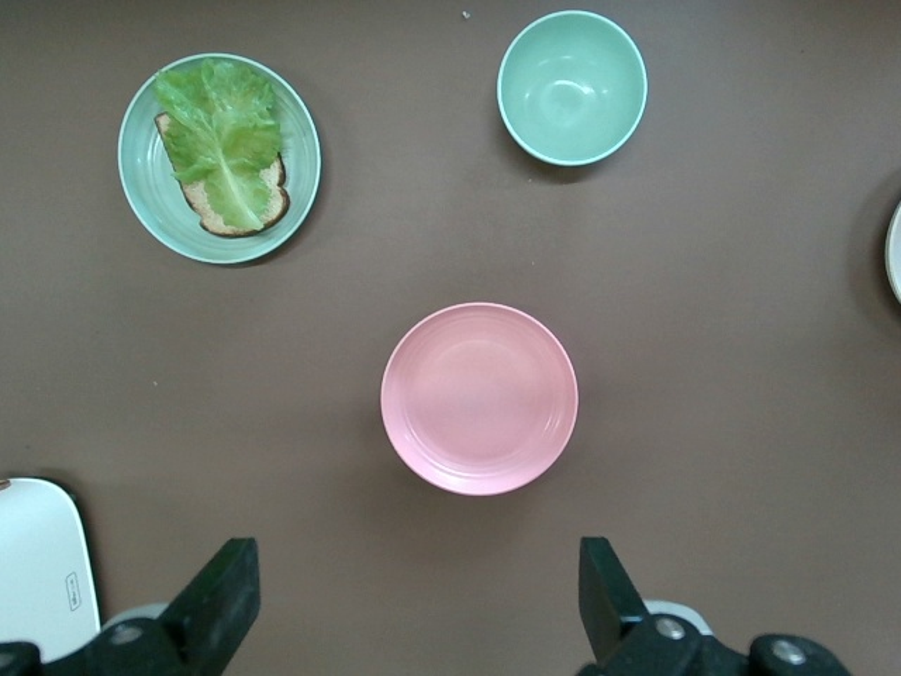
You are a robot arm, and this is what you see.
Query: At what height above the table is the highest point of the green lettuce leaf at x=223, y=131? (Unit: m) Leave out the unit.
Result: 0.040
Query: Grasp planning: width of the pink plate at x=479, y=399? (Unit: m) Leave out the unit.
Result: 0.195
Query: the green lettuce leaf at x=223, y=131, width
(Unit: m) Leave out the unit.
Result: 0.109
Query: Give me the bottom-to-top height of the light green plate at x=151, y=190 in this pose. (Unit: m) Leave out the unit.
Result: 0.020
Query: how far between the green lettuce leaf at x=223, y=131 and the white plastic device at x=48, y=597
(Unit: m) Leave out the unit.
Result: 0.488
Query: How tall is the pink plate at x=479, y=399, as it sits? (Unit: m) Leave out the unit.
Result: 0.023
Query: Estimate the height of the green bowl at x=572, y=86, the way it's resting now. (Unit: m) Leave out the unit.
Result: 0.036
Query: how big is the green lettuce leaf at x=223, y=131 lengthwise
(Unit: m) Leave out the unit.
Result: 0.163
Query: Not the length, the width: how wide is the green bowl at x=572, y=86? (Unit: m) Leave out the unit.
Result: 0.136
